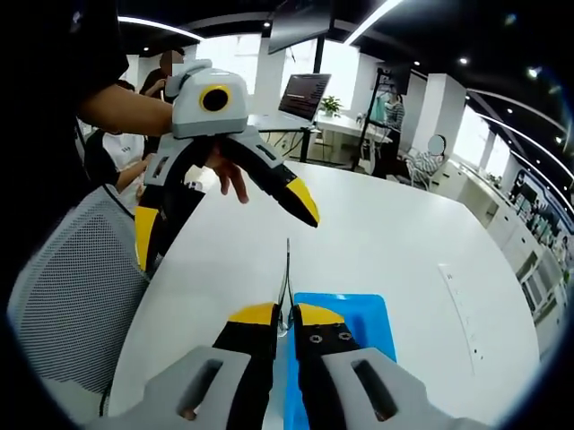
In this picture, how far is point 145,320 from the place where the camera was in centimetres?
17.9

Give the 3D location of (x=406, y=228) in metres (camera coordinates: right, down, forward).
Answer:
(0.319, 0.026, 0.441)

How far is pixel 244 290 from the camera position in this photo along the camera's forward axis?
10.08 inches

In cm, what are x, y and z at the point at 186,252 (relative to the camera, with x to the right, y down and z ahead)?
(-17.6, 5.7, 29.1)

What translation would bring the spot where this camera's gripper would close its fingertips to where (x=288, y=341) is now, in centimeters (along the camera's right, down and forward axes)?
(-0.4, 9.3, 7.8)

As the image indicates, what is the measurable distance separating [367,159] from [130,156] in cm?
238.2

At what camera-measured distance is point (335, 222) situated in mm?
417

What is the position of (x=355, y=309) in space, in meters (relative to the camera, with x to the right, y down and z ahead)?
(0.092, 0.124, 0.227)

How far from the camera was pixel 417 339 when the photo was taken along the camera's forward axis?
20.4 cm

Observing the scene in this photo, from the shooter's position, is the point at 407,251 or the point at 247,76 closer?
the point at 407,251

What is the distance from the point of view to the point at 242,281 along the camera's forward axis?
268 millimetres

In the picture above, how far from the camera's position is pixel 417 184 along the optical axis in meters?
1.80

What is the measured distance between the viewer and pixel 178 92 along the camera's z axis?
12.4 centimetres

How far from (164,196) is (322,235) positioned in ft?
0.99

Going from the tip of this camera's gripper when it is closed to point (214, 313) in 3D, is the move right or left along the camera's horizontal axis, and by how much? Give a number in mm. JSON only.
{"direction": "left", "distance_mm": 103}

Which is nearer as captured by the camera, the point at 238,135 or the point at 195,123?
the point at 195,123

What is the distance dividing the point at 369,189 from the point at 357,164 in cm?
186.1

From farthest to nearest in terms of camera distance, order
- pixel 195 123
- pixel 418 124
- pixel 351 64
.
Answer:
1. pixel 418 124
2. pixel 351 64
3. pixel 195 123

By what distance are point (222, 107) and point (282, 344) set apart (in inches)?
10.61

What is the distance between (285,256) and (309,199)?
6.51 inches

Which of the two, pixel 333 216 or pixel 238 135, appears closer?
pixel 238 135

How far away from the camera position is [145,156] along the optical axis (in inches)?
28.32

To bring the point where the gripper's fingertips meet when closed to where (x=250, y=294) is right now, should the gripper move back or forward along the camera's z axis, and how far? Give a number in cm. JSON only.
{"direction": "forward", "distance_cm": 12.8}

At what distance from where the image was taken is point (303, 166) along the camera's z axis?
0.66 metres

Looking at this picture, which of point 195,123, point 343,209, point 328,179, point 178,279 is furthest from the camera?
point 328,179

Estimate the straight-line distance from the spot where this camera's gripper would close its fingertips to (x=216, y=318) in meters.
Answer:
0.15

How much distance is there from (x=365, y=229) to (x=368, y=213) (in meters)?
0.08
